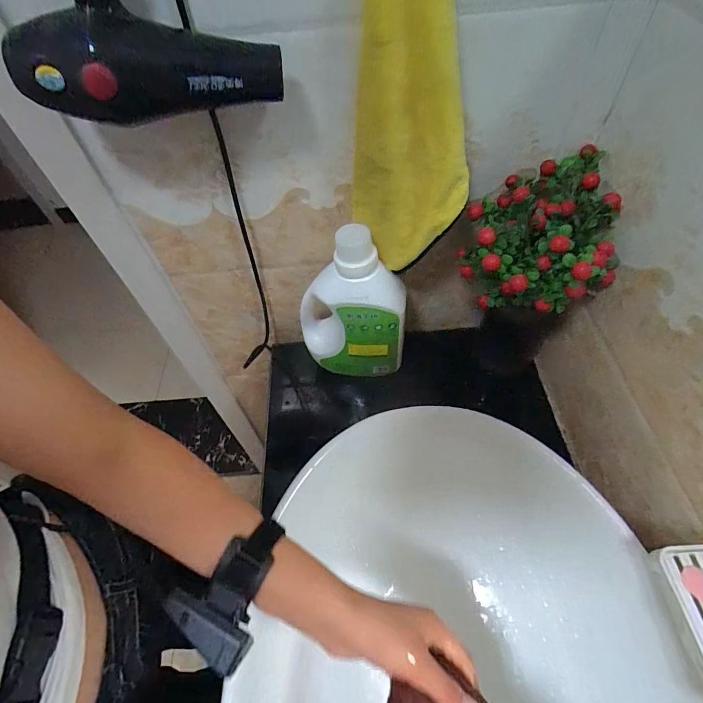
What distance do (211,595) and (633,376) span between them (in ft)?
1.59

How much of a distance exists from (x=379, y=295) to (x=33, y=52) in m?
0.41

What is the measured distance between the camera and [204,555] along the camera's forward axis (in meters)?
0.31

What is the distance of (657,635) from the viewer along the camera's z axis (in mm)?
398

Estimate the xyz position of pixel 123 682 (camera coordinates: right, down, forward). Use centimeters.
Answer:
(-18.6, 27.0, 33.0)

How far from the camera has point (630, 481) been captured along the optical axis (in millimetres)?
492

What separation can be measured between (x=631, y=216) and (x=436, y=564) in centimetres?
46.9

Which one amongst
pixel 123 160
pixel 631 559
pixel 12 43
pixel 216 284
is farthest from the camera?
pixel 216 284

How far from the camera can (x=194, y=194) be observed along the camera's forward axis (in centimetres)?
52.4

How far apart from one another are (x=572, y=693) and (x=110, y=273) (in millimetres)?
805

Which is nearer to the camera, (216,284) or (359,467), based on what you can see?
(359,467)

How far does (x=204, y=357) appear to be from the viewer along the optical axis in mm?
821

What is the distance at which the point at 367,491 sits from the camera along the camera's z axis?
531 millimetres

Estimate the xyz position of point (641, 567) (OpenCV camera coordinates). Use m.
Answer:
(0.299, 0.223, 0.417)

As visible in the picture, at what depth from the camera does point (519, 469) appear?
494 millimetres

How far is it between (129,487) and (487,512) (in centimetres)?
41.1

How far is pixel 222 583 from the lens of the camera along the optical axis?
0.991ft

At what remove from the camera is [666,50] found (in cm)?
42.2

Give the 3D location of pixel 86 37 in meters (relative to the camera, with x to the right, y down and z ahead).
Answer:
(-0.225, -0.266, 0.343)

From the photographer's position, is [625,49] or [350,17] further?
[625,49]

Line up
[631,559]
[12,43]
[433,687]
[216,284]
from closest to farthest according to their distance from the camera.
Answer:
[433,687] → [12,43] → [631,559] → [216,284]

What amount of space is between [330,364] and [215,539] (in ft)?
1.32

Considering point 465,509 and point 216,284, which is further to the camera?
point 216,284
